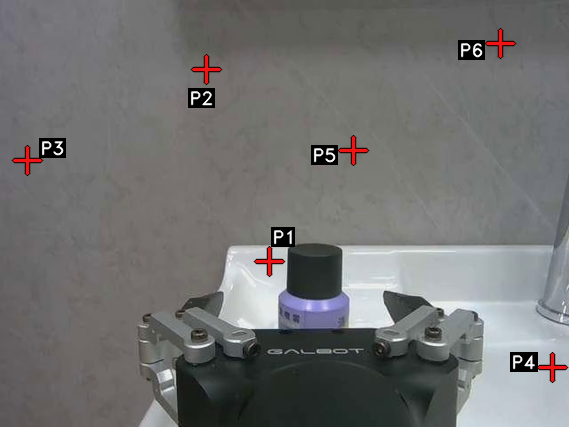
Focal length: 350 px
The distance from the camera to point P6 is 421 millimeters.
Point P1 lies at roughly 441 millimeters from the camera.
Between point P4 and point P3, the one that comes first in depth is point P4.
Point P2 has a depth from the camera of 429 millimeters.
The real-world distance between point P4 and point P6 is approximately 371 millimeters.
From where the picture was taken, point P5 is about 442 millimeters away.
